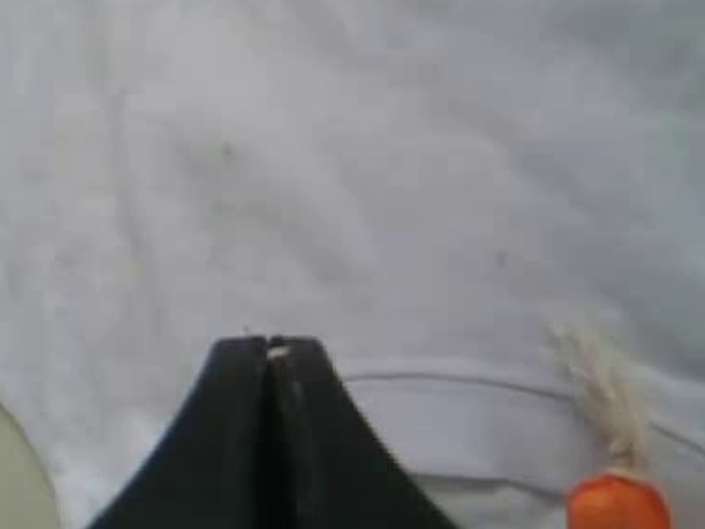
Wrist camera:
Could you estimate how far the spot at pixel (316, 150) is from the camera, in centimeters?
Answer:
18.7 cm.
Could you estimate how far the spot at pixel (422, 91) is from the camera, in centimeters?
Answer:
17.3 cm.
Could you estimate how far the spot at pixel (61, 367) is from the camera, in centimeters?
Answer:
24.0 cm.
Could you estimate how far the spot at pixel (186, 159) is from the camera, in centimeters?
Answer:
20.5 cm.
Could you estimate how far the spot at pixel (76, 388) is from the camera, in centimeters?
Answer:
23.8 cm.
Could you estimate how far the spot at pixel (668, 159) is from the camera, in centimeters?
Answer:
15.3 cm.
